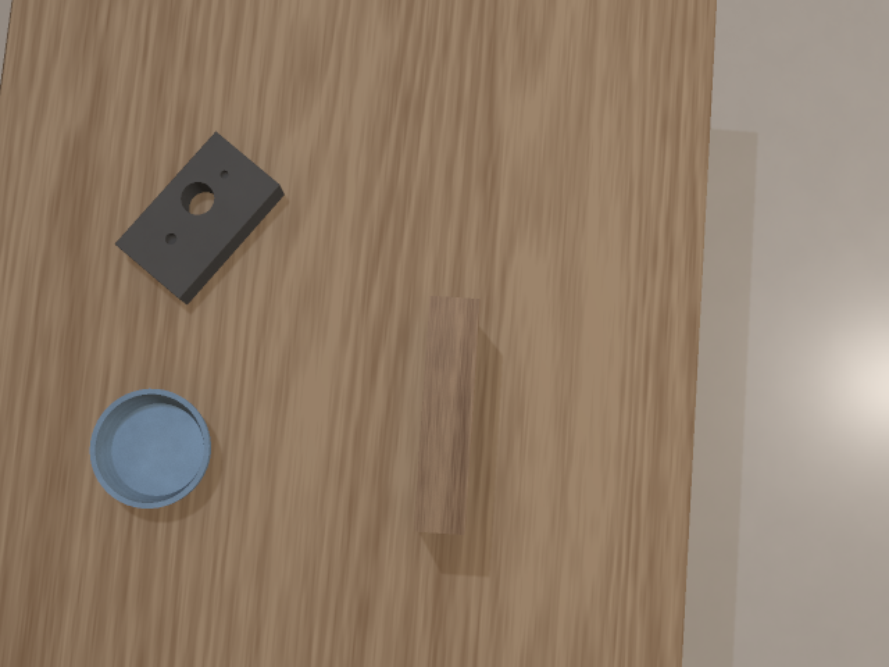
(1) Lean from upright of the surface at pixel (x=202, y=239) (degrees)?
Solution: About 90°
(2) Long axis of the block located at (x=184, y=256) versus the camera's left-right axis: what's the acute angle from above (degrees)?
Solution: About 50°
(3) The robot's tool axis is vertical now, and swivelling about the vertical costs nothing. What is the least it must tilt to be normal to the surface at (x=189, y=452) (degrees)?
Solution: About 0°
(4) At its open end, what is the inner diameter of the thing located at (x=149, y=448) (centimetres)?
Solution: About 8 centimeters
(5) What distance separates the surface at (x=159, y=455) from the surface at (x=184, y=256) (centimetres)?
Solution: About 15 centimeters
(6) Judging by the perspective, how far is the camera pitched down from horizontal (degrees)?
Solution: About 82°
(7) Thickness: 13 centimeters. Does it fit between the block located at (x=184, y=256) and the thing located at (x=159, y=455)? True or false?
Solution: False
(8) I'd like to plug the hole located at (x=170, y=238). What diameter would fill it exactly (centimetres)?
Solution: About 1 centimeter
